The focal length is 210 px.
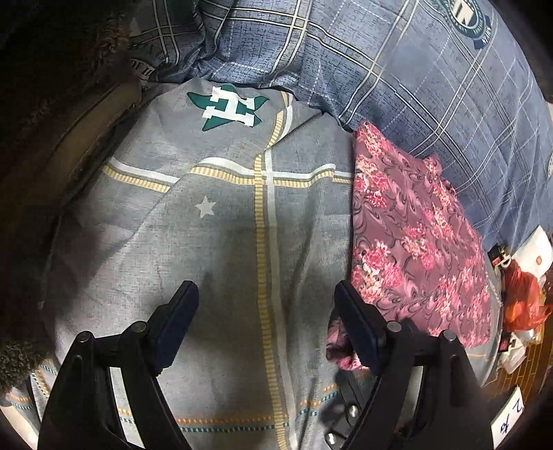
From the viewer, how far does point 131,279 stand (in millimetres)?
133

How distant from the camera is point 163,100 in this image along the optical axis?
189 mm

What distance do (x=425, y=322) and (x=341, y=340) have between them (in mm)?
98

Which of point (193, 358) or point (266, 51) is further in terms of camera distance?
point (266, 51)

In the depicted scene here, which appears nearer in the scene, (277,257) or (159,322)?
(159,322)

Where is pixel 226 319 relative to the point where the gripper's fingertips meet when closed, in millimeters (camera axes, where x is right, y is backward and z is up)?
(-30, -12, -32)

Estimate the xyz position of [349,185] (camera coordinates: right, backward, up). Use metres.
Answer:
(0.092, -0.224, 0.048)

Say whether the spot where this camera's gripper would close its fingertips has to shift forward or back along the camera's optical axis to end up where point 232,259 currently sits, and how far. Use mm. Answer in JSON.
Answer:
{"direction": "forward", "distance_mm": 32}

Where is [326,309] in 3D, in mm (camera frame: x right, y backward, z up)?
(49, -164, -68)

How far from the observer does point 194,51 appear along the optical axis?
0.19 meters

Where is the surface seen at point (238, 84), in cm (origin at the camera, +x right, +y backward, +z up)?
(-4.0, -24.6, 19.7)

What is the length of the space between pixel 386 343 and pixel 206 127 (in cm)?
22.6

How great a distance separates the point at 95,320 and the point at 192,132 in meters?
0.19

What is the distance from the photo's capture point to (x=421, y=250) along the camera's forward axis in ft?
0.59

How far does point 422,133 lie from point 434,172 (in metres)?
0.07

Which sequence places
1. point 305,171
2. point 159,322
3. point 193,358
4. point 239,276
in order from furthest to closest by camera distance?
1. point 305,171
2. point 239,276
3. point 193,358
4. point 159,322

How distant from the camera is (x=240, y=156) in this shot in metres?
0.20

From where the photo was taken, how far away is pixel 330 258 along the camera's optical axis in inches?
7.24

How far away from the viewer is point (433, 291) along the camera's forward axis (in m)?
0.16

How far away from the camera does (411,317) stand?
146 mm

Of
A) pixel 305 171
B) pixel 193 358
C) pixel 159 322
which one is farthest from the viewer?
pixel 305 171

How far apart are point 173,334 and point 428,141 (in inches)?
16.09

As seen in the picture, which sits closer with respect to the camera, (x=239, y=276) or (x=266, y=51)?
(x=239, y=276)

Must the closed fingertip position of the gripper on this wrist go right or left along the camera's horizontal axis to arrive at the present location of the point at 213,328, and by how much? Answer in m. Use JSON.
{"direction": "left", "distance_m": 0.039}

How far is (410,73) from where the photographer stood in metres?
0.20

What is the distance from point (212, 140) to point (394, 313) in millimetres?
231

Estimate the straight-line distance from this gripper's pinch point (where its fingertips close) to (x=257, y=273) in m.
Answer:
0.03
